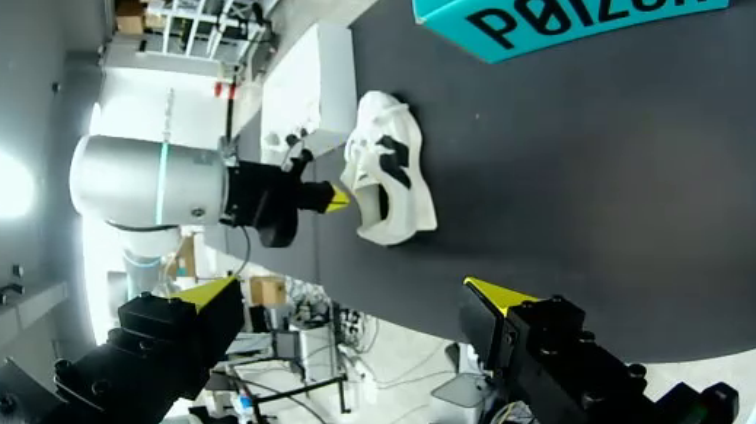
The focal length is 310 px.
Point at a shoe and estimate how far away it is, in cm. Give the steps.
Pixel: (385, 143)
Opposite edges: (342, 175), (419, 161)
Size in pixels = sqrt((419 - 342)^2 + (175 - 161)^2) = 78 px
True size ≈ 13.9 cm
Distance = focal length * true size / size in pixels = 310 * 13.9 / 78 = 55.2 cm
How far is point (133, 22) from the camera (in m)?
3.519
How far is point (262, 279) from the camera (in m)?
3.002
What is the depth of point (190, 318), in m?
0.078
